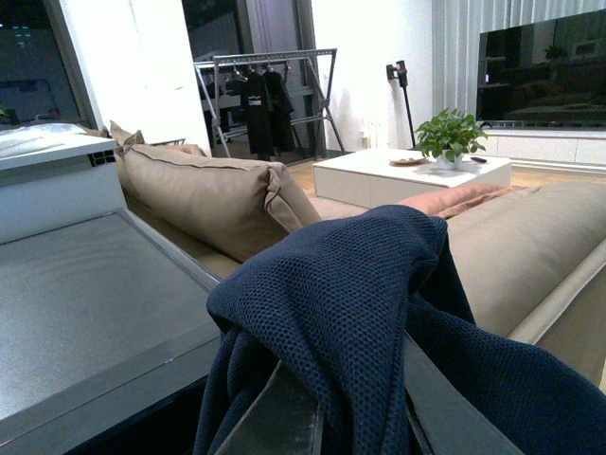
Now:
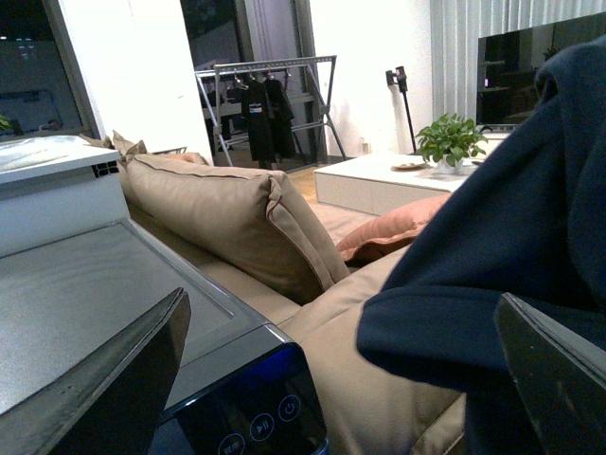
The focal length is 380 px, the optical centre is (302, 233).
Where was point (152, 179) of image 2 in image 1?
[150, 170]
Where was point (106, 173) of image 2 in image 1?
[103, 163]
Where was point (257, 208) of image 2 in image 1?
[255, 199]
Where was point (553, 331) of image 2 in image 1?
on the gripper
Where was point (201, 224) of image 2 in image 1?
[198, 215]
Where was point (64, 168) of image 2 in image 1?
[60, 156]
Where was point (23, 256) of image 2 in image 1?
[17, 245]
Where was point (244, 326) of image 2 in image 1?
hidden
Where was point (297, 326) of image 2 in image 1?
hidden
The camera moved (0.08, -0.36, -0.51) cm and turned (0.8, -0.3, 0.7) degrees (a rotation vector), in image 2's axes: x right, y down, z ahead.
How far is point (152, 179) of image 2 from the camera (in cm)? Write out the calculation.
Match in image 1: (150, 170)
Lens distortion: small
Without the rotation = (150, 170) rotated by (-0.8, 0.3, -0.7) degrees = (152, 177)
Disparity in y = 177 - 179 = -2 px, too small to triangulate
Depth: about 91.3 cm
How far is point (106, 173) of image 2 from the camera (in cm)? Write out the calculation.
Match in image 1: (103, 163)
Lens distortion: small
Without the rotation = (103, 163) rotated by (-0.8, 0.3, -0.7) degrees = (105, 171)
Disparity in y = 171 - 173 = -2 px, too small to triangulate
Depth: about 64.1 cm
